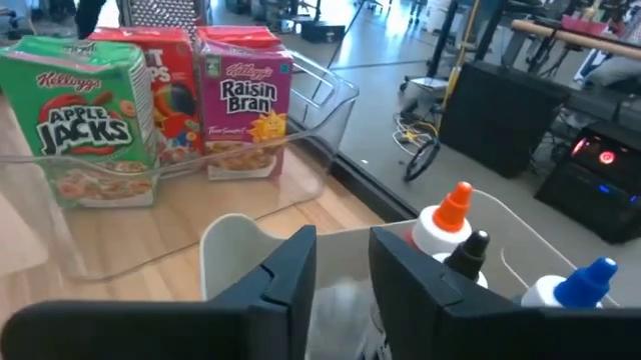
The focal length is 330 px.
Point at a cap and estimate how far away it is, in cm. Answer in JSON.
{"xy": [448, 218], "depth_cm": 17.0}
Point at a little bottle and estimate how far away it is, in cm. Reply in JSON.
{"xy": [577, 291], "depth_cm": 14.4}
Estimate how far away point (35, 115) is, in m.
0.22
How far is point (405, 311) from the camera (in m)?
0.07
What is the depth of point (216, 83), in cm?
25.9
